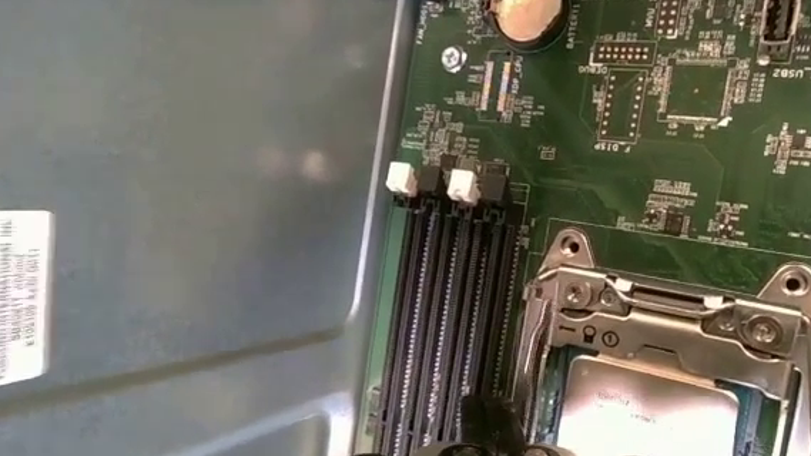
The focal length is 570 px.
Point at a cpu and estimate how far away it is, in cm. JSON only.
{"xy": [652, 413], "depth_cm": 14.2}
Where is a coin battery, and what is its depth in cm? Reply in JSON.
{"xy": [530, 6], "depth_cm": 15.8}
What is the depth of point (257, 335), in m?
0.146
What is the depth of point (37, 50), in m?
0.091
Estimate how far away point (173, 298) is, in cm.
12.1
